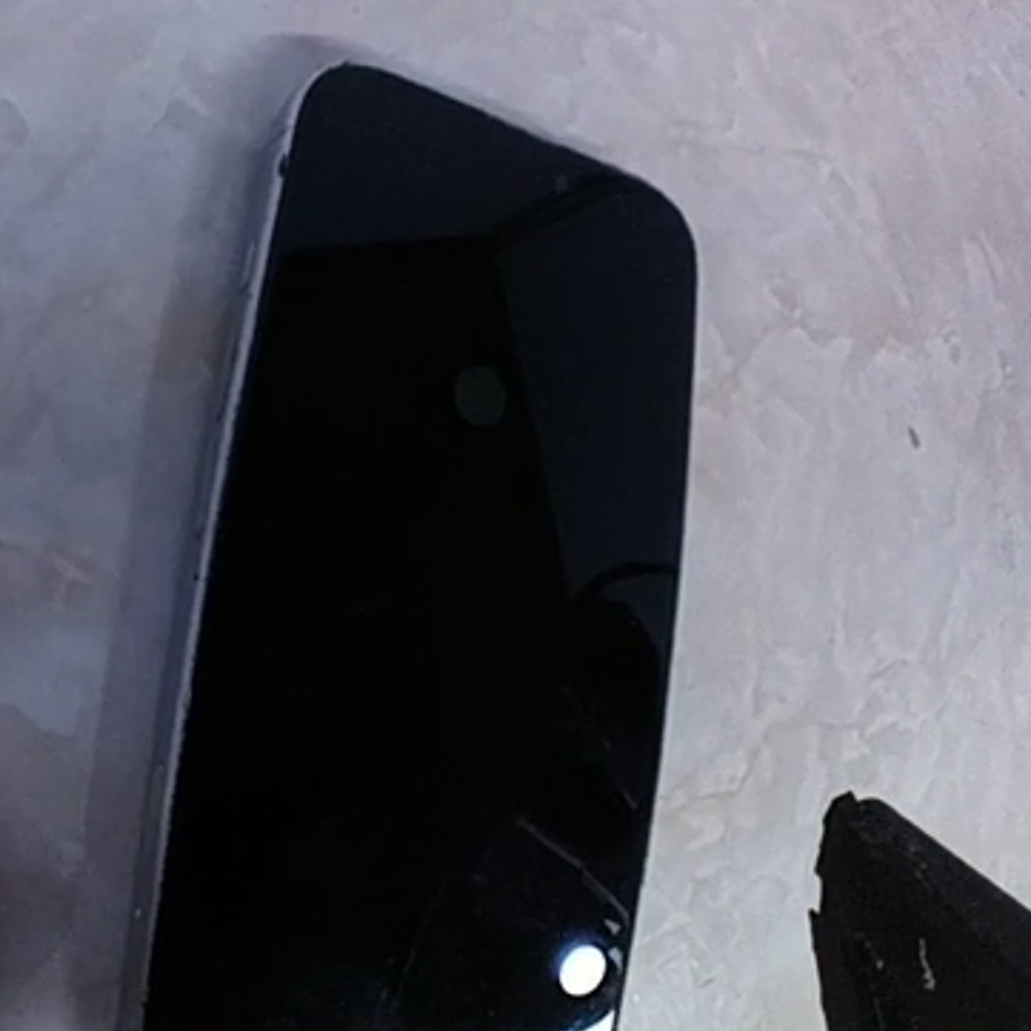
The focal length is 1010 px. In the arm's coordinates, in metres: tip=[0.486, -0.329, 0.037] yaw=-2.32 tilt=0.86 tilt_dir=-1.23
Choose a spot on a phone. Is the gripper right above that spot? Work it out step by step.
Phone: at (406, 803)
Going straight down, the gripper lands at: (316, 849)
Offset right in the image ≈ 0.012 m
Offset up in the image ≈ 0.005 m
Image right, in the arm's axes = (cos(yaw), sin(yaw)) = (cos(-2.32), sin(-2.32)) = (-0.681, -0.732)
Image up, in the arm's axes = (-sin(yaw), cos(yaw)) = (0.732, -0.681)
Move = offset right × image right + offset up × image up = 0.012 × (-0.681, -0.732) + 0.005 × (0.732, -0.681) = (-0.005, -0.012) m
Goal = tip + move = (0.486, -0.329) + (-0.005, -0.012) = (0.481, -0.341) m
Length of the move = √((-0.005)² + (-0.012)²) = 0.013 m
Lined up (within 0.02 m)? 0.013 < 0.02, so yes
